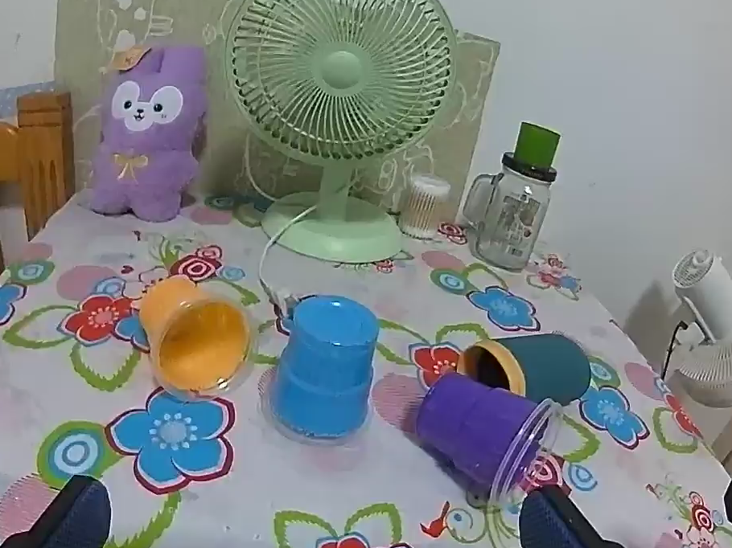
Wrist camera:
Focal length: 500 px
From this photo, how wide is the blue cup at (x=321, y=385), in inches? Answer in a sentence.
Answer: The real-world width of the blue cup at (x=321, y=385) is close to 2.3 inches.
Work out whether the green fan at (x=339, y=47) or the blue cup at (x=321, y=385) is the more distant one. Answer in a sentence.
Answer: Of the pair the green fan at (x=339, y=47) and the blue cup at (x=321, y=385), the one farther out is the green fan.
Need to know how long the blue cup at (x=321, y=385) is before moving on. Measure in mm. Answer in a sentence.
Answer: The estimate for the length of the blue cup at (x=321, y=385) is 93 millimeters.
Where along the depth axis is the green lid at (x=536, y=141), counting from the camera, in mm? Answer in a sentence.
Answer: The green lid at (x=536, y=141) has a depth from the camera of 519 millimeters.
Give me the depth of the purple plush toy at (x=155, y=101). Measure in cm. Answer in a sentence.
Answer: The camera is separated from the purple plush toy at (x=155, y=101) by 51.6 centimeters.
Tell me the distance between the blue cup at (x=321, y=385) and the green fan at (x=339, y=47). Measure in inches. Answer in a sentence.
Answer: Going straight from the blue cup at (x=321, y=385) to the green fan at (x=339, y=47) covers 11.5 inches.
